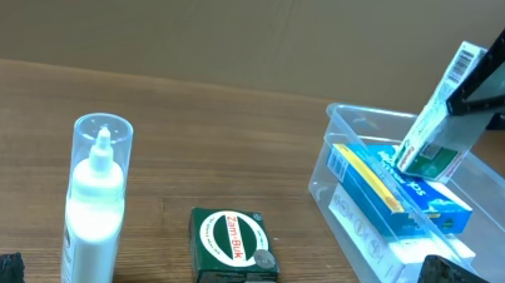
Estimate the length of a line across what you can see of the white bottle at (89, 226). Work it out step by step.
Real size: about 2.9 cm
Edge pixels: (64, 224), (121, 230)
Size in pixels = sqrt((121 - 64)^2 + (230 - 224)^2) = 57 px
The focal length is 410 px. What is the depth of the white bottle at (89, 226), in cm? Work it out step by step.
Distance = focal length * real size / size in pixels = 410 * 2.9 / 57 = 20.9 cm
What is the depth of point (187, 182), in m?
0.411
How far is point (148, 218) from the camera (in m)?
0.355
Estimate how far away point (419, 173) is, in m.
0.365
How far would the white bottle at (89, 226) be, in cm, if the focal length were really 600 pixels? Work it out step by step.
Distance = focal length * real size / size in pixels = 600 * 2.9 / 57 = 30.5 cm
